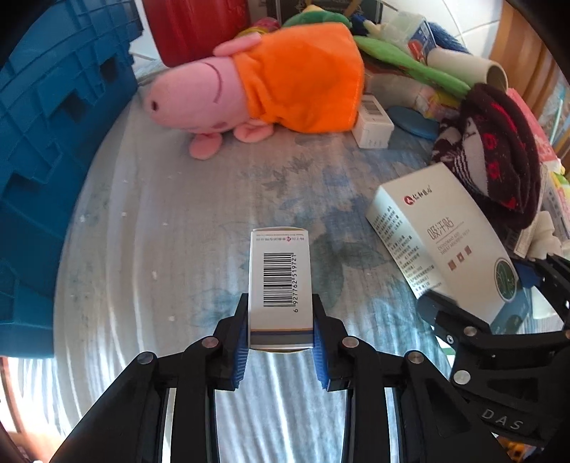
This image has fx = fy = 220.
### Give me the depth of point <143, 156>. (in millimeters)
244 millimeters

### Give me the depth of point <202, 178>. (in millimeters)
216 millimeters

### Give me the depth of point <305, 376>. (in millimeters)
145 millimeters

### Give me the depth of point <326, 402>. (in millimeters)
135 millimeters

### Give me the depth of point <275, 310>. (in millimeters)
94 millimeters

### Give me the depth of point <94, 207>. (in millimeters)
219 millimeters

